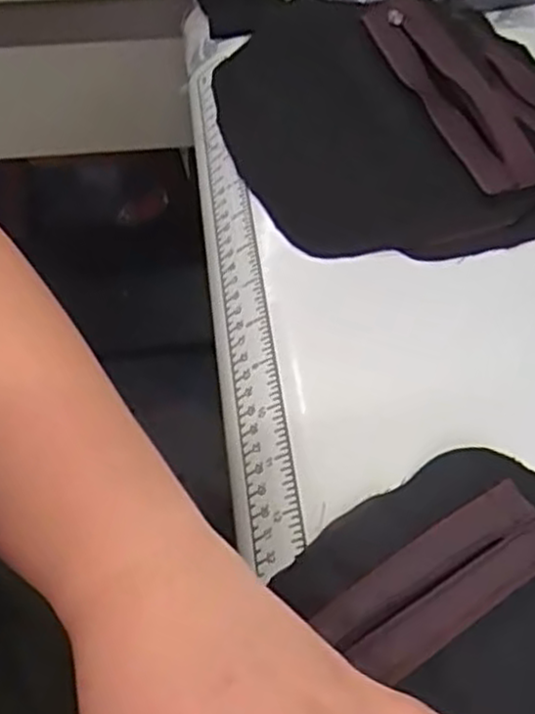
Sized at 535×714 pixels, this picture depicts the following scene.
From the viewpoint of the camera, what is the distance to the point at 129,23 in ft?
1.838

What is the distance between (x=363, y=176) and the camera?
0.439 metres

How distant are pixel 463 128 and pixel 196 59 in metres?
0.196

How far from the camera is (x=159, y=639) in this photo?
0.217 meters

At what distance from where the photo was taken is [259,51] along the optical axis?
0.494m

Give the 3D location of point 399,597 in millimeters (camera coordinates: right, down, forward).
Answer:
(46, 84, 263)

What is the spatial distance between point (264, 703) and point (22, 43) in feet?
1.735

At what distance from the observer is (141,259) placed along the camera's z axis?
51.07 inches

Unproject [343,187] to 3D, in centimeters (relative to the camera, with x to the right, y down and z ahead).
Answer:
(4.5, -9.9, 45.1)

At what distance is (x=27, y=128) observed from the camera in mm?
653

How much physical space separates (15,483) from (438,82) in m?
0.329

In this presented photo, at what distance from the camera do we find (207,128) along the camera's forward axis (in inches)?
18.50

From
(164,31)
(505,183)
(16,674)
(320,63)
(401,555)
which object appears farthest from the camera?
(164,31)

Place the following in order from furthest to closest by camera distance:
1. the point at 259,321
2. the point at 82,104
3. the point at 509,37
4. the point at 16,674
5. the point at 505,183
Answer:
the point at 82,104, the point at 509,37, the point at 505,183, the point at 259,321, the point at 16,674

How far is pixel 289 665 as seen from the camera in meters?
0.222

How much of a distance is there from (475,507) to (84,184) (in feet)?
5.103

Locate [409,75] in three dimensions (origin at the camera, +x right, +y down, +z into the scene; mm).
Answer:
(82, -163, 451)

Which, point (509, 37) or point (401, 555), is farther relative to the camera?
point (509, 37)

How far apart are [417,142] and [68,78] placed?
0.319 meters

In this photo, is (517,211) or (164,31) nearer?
(517,211)

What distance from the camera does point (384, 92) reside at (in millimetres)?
450

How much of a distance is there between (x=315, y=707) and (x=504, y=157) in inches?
11.71

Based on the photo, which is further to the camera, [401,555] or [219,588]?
[401,555]
